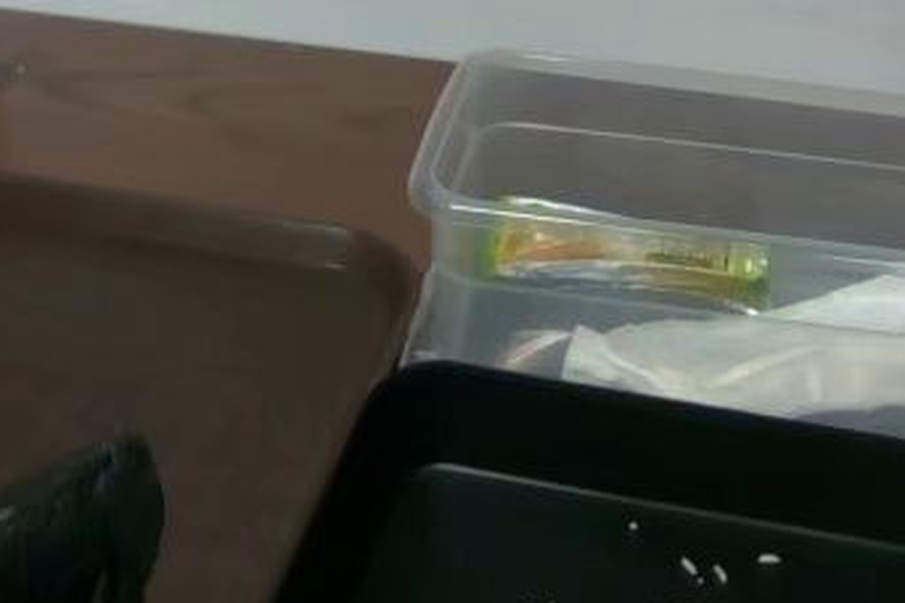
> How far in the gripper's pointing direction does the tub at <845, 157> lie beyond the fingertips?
11.5 in
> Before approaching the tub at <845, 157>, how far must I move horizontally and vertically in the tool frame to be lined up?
4.8 in to the right and 3.0 in down
